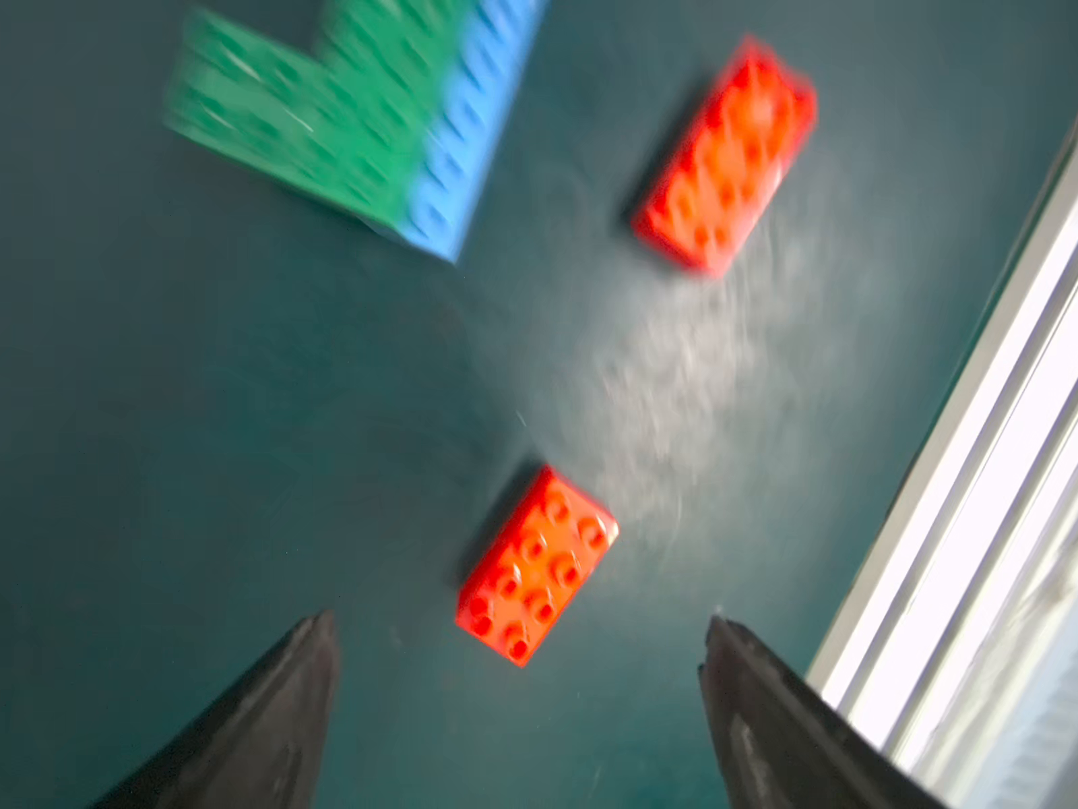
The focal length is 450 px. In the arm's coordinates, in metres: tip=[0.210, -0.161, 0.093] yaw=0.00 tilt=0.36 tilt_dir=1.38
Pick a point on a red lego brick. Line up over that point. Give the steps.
Red lego brick: at (558, 534)
Spot straight below the gripper: (509, 509)
Offset right in the image: about 0.018 m
Offset up in the image: about -0.006 m
Image right, in the arm's axes = (cos(yaw), sin(yaw)) = (cos(0.00), sin(0.00)) = (1.000, 0.000)
Image up, in the arm's axes = (-sin(yaw), cos(yaw)) = (0.000, 1.000)
Move = offset right * image right + offset up * image up = 0.018 * (1.000, 0.000) + (-0.006) * (0.000, 1.000) = (0.018, -0.006) m
Goal = tip + move = (0.210, -0.161) + (0.018, -0.006) = (0.228, -0.167) m
Distance to move = sqrt(0.018^2 + (-0.006)^2) = 0.019 m
Lined up already (within 0.02 m)? 0.019 < 0.02, so yes
